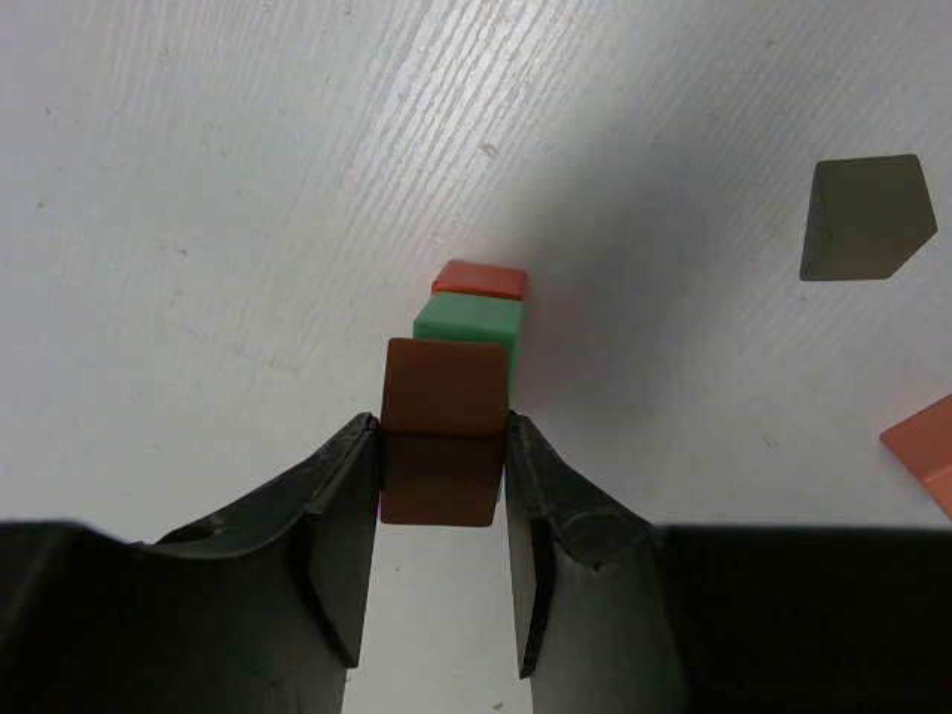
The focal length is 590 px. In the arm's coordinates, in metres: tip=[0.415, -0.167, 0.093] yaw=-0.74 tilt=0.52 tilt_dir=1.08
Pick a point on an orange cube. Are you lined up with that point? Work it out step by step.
Orange cube: at (920, 442)
Where the gripper would land: (443, 428)
Gap right in the image ≈ 0.157 m
Gap up in the image ≈ -0.030 m
Image right, in the arm's axes = (cos(yaw), sin(yaw)) = (cos(-0.74), sin(-0.74)) = (0.738, -0.674)
Image up, in the arm's axes = (-sin(yaw), cos(yaw)) = (0.674, 0.738)
Move = gap right × image right + gap up × image up = 0.157 × (0.738, -0.674) + (-0.030) × (0.674, 0.738) = (0.096, -0.128) m
New position = tip + move = (0.415, -0.167) + (0.096, -0.128) = (0.511, -0.295) m
Distance to move = √(0.096² + (-0.128)²) = 0.160 m
Lined up (within 0.02 m)? 0.160 ≥ 0.02, so no
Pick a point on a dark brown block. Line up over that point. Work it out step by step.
Dark brown block: at (870, 219)
Where the gripper would land: (443, 428)
Gap right in the image ≈ 0.120 m
Gap up in the image ≈ 0.046 m
Image right, in the arm's axes = (cos(yaw), sin(yaw)) = (cos(-0.74), sin(-0.74)) = (0.738, -0.674)
Image up, in the arm's axes = (-sin(yaw), cos(yaw)) = (0.674, 0.738)
Move = gap right × image right + gap up × image up = 0.120 × (0.738, -0.674) + 0.046 × (0.674, 0.738) = (0.120, -0.047) m
New position = tip + move = (0.415, -0.167) + (0.120, -0.047) = (0.535, -0.214) m
Distance to move = √(0.120² + (-0.047)²) = 0.129 m
Lined up to begin with (within 0.02 m)? 0.129 ≥ 0.02, so no
